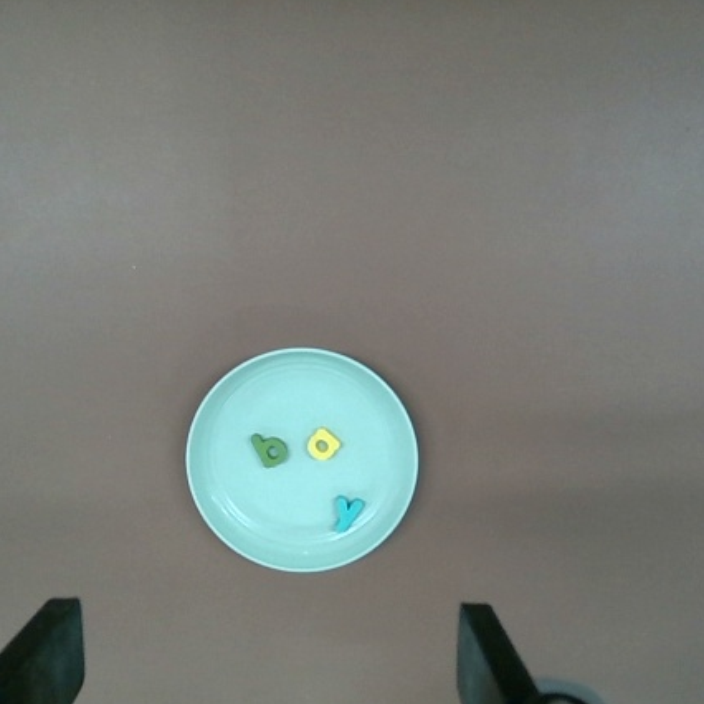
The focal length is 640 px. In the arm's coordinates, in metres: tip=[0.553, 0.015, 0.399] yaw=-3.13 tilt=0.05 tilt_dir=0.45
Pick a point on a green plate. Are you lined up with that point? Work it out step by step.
Green plate: at (298, 501)
Going straight down, the gripper lands at: (322, 390)
Offset right in the image ≈ -0.022 m
Offset up in the image ≈ -0.101 m
Image right, in the arm's axes = (cos(yaw), sin(yaw)) = (cos(-3.13), sin(-3.13)) = (-1.000, -0.012)
Image up, in the arm's axes = (-sin(yaw), cos(yaw)) = (0.012, -1.000)
Move = offset right · image right + offset up · image up = -0.022 · (-1.000, -0.012) + (-0.101) · (0.012, -1.000) = (0.021, 0.101) m
New position = tip + move = (0.553, 0.015) + (0.021, 0.101) = (0.574, 0.116) m
Distance to move = √(0.021² + 0.101²) = 0.103 m
Lined up (within 0.02 m)? 0.103 ≥ 0.02, so no
